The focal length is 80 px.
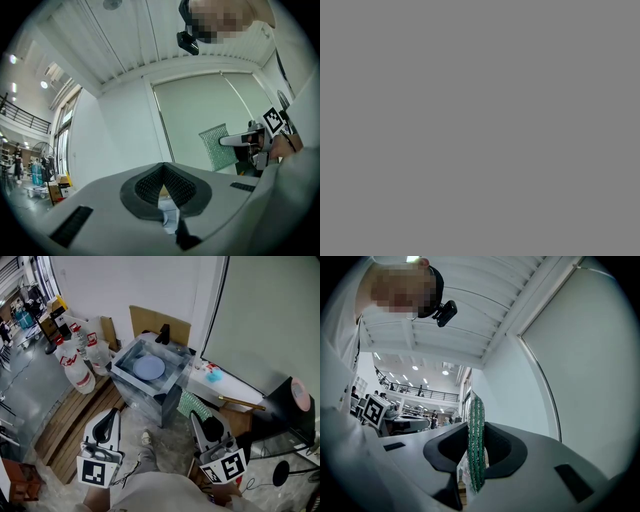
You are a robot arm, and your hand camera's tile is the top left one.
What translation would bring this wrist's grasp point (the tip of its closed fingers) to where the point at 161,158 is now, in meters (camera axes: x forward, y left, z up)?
(0.737, 0.009, -0.321)

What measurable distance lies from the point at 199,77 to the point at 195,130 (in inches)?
47.84

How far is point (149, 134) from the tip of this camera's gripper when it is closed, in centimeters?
86.9

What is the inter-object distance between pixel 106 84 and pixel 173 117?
153.3 cm

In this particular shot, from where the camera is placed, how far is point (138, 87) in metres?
1.26

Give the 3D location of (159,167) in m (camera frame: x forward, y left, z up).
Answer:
(0.090, 0.003, -0.053)

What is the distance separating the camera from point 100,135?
3.429 ft

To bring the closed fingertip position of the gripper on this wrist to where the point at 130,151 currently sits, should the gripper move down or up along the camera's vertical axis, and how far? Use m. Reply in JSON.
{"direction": "down", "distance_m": 0.276}

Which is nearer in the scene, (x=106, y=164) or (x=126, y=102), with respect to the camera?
(x=106, y=164)

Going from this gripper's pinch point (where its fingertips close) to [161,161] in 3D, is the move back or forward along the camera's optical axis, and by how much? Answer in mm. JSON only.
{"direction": "forward", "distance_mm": 723}

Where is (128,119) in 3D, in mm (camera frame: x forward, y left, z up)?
(1076, 495, 108)

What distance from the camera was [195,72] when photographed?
1267 millimetres

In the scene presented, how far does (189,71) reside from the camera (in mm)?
1257

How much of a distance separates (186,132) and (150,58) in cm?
147.1

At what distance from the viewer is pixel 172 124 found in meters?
1.16

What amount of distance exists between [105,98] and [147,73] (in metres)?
0.99

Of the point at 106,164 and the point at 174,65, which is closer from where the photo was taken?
the point at 106,164

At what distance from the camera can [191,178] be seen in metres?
0.06

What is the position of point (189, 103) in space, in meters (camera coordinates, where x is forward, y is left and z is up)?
(1.239, -0.494, 0.404)

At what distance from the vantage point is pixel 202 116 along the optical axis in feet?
3.76

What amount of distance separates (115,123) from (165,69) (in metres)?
1.34

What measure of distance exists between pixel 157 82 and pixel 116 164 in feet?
5.01

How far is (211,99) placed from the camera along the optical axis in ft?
3.98

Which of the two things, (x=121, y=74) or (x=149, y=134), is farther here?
(x=121, y=74)

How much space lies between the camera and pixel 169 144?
3.531 feet
